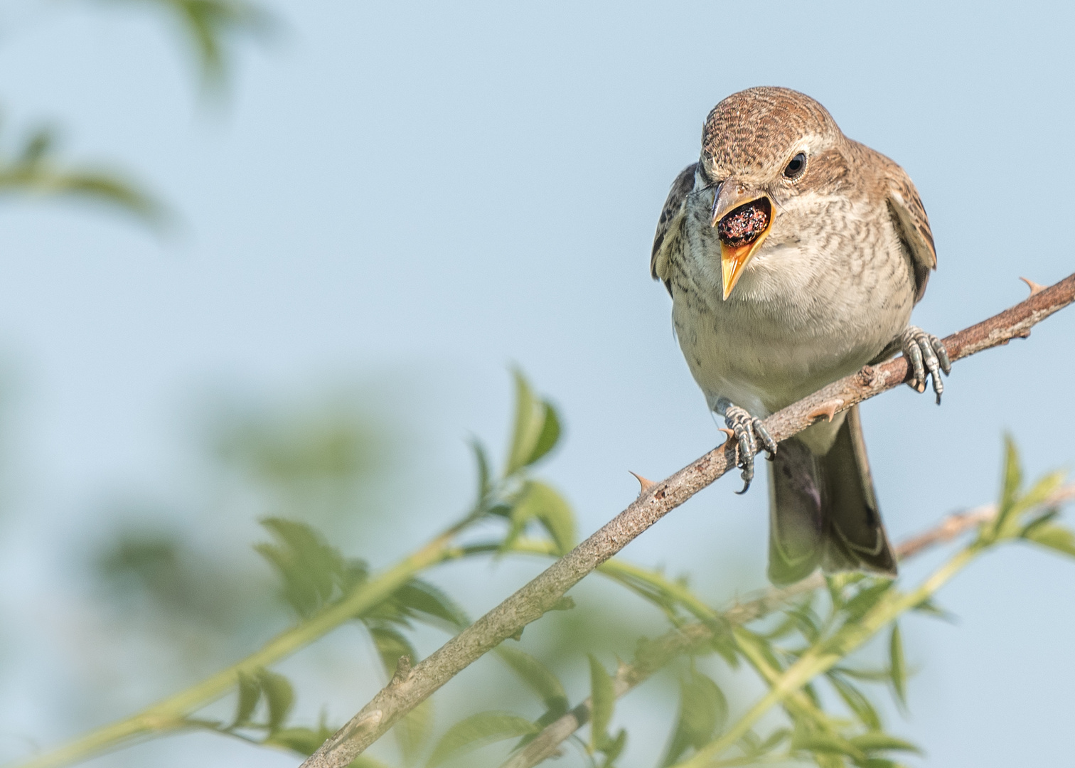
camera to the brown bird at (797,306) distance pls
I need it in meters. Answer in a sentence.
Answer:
Seen from the camera, the brown bird at (797,306) lies at a depth of 0.354 meters.
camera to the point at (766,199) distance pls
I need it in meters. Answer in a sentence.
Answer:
Seen from the camera, the point at (766,199) lies at a depth of 0.342 meters.
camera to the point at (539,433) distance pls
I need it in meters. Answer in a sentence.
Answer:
Seen from the camera, the point at (539,433) lies at a depth of 0.228 meters.
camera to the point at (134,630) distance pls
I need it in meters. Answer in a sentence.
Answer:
Seen from the camera, the point at (134,630) lies at a depth of 0.181 meters.
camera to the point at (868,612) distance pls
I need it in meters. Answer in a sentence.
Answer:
Seen from the camera, the point at (868,612) lies at a depth of 0.243 meters.
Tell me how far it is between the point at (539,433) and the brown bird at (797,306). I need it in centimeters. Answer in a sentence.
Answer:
The Euclidean distance from the point at (539,433) to the brown bird at (797,306) measures 14.0 centimeters.
